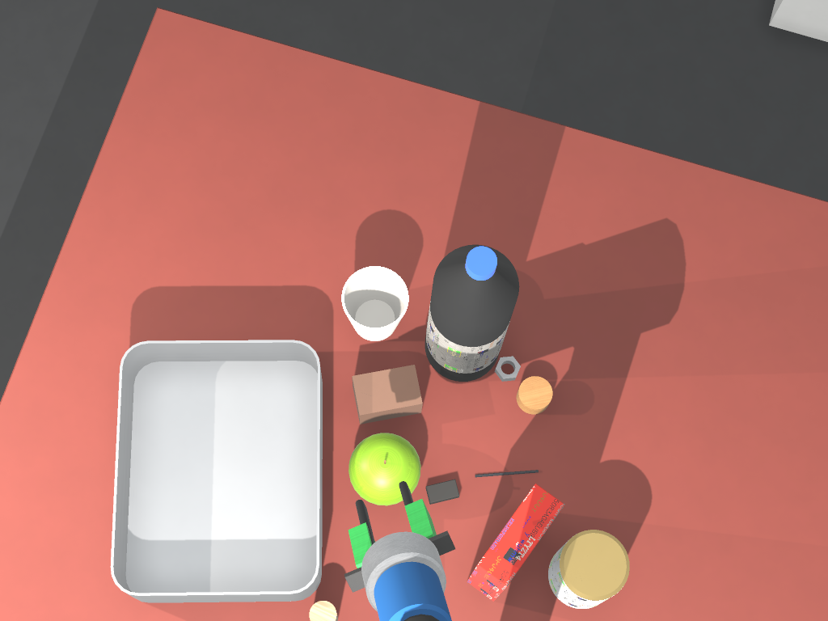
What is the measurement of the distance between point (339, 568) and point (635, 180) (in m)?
0.586

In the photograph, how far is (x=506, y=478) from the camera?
1.640 meters

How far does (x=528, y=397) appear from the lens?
1.640 metres

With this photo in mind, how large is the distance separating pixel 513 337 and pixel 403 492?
35.5cm

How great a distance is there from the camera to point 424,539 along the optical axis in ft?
4.249

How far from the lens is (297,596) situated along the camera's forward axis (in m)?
1.547

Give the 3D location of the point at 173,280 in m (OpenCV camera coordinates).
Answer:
(-0.284, -0.035, 1.695)

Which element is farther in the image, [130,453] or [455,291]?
[130,453]

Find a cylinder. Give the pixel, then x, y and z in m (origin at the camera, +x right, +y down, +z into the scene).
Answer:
(534, 394), at (0.138, 0.097, 1.641)

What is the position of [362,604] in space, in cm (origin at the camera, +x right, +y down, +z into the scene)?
(-5.7, 32.6, 159.5)

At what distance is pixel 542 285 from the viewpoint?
170.7cm

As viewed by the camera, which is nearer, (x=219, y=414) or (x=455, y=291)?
(x=455, y=291)

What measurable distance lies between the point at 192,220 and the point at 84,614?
1.551 ft

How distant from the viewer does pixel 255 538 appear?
160.9 centimetres

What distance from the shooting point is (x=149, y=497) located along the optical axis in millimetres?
1619

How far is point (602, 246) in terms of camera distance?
1.723 m

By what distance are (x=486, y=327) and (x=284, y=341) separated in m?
0.257

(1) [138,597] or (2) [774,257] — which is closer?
(1) [138,597]

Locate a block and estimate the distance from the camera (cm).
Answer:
(442,492), 161.9 cm
